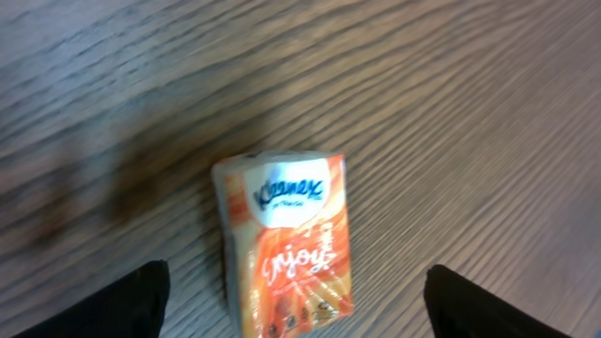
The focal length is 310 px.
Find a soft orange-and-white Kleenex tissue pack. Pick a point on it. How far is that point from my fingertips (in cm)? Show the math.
Where the fingertips would meet: pixel (297, 279), depth ≈ 9.5 cm
Soft orange-and-white Kleenex tissue pack: pixel (280, 187), depth ≈ 10.8 cm
Ahead = object depth − fingertip depth = 10.8 − 9.5 = 1.3 cm
Right of the fingertips ≈ -0.6 cm
Down from the fingertips ≈ -2.8 cm
Straight-line distance = √(ahead² + right² + down²) = √(1.3² + (-0.6)² + (-2.8)²) = 3.1 cm
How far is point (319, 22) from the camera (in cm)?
14.2
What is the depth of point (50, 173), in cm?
10.4
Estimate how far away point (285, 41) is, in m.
0.14
